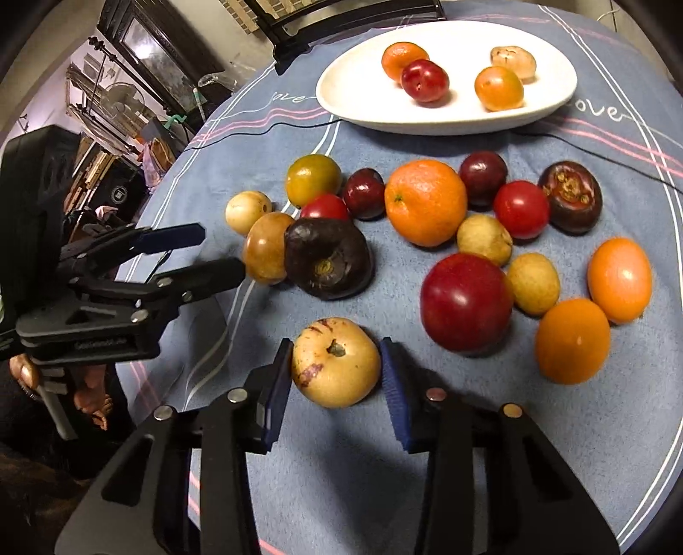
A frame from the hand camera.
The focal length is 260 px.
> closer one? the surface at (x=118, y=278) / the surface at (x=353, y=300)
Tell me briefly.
The surface at (x=353, y=300) is closer to the camera.
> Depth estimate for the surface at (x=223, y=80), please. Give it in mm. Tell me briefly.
Depth: 842 mm.
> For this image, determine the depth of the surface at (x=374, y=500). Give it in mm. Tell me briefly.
I'd estimate 90 mm.
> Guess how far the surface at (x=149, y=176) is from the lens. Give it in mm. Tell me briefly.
1640 mm or so.
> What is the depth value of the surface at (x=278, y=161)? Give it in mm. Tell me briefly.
That's 236 mm.
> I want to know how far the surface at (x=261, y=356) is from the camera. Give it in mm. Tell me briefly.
Depth: 155 mm.
